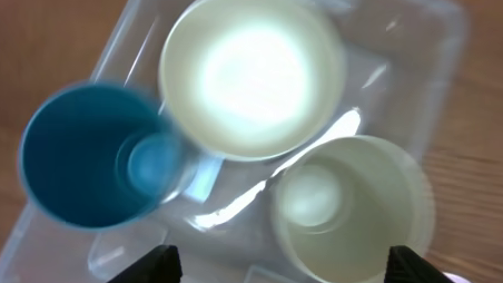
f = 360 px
How far is the blue cup at (x=102, y=149) from where the fingertips are?
Answer: About 26.5 cm.
